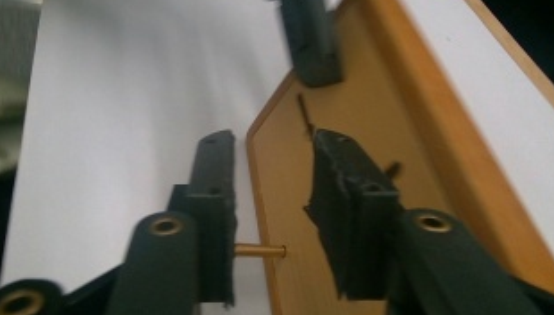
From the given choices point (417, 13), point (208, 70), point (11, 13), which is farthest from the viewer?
point (11, 13)

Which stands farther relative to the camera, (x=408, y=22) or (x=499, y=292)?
(x=408, y=22)

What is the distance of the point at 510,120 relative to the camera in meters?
0.40

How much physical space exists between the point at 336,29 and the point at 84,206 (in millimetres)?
147

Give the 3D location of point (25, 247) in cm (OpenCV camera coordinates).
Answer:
(-11.1, 4.0, 16.3)

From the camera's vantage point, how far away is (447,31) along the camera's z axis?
0.47 metres

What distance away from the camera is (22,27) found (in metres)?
0.93

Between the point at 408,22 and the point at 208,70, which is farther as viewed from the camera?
the point at 208,70

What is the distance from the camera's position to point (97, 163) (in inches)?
7.78

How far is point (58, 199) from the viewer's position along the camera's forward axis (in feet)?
0.59

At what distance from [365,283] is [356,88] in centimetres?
10.1

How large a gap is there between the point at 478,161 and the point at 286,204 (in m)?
0.10

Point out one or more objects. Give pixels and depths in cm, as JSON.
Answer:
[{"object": "brass peg", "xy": [261, 249], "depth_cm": 19.3}]

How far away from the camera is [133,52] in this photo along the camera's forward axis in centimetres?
24.8

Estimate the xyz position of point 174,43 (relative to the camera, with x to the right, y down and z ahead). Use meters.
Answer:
(-0.074, -0.082, 0.269)

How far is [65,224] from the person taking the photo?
17.6cm

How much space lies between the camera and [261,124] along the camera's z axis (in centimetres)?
23.2

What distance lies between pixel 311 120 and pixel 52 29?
0.18m
